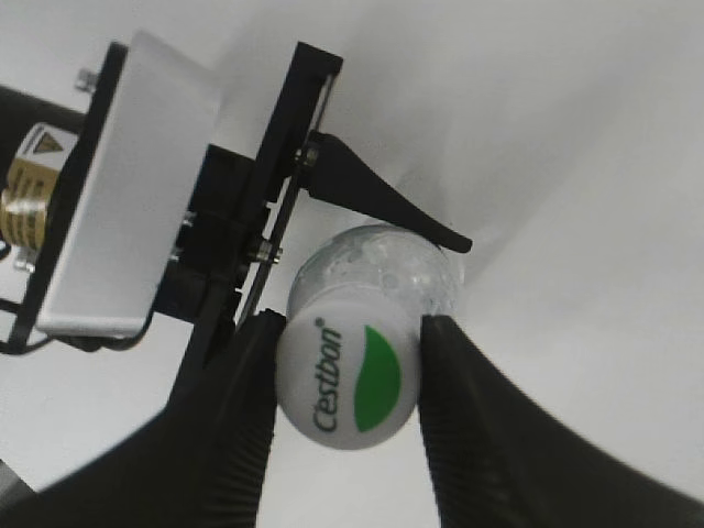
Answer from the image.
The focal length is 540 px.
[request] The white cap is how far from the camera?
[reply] 0.12 meters
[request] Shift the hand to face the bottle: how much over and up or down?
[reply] 0.00 meters to the right / 0.01 meters up
